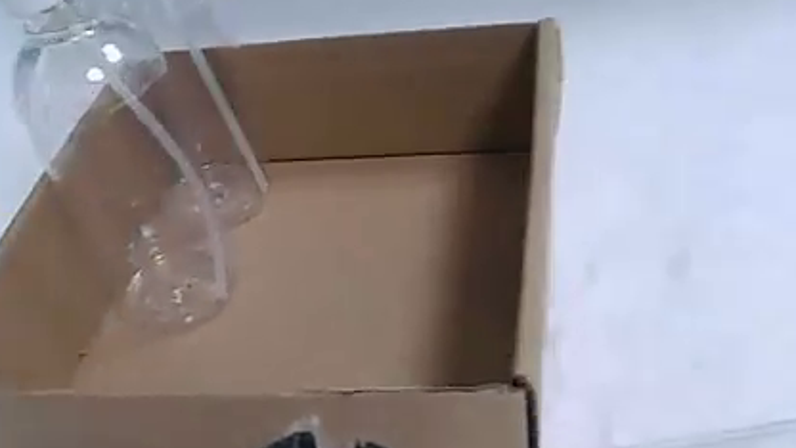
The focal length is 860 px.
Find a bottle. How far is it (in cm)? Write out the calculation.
Pixel: (92, 69)
Edges: (23, 118), (164, 64)
Size in the image = sqrt((164 - 23)^2 + (118 - 64)^2) = 151 px
Real size ≈ 4.2 cm
Distance = focal length * real size / size in the image = 860 * 4.2 / 151 = 23.9 cm
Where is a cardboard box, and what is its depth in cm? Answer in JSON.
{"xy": [385, 314], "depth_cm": 29.6}
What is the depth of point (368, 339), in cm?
28.9
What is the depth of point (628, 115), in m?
0.358
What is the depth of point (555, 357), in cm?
27.3
